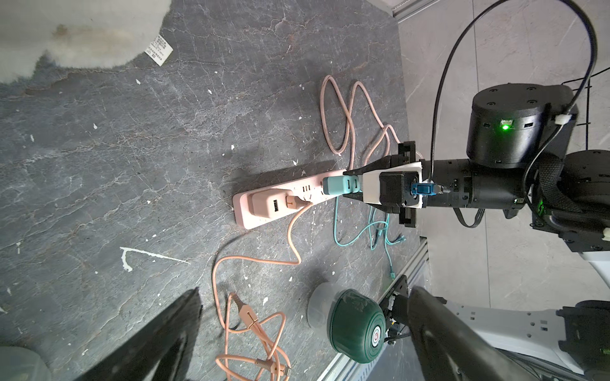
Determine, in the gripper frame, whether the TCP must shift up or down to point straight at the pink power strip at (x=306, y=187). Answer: In the gripper frame, pointing straight at the pink power strip at (x=306, y=187) requires the gripper to move down.
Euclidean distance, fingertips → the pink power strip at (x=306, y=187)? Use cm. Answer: From the fingertips, the distance to the pink power strip at (x=306, y=187) comes to 24.9 centimeters.
